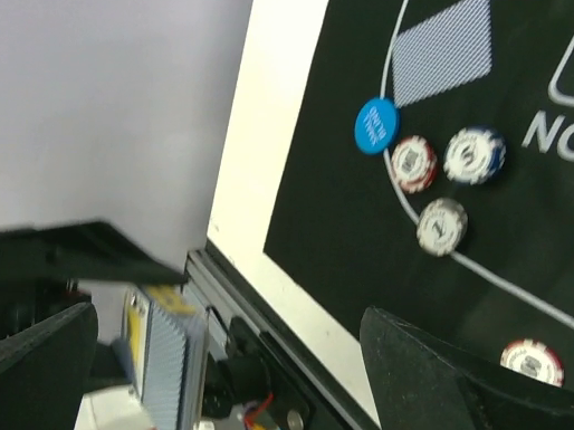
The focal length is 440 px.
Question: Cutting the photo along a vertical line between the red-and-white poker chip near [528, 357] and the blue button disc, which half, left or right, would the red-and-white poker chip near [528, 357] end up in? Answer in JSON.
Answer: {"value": "right"}

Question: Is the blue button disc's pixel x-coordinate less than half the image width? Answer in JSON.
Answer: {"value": "no"}

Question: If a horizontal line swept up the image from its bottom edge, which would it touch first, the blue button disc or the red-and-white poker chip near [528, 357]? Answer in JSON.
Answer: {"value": "the red-and-white poker chip"}

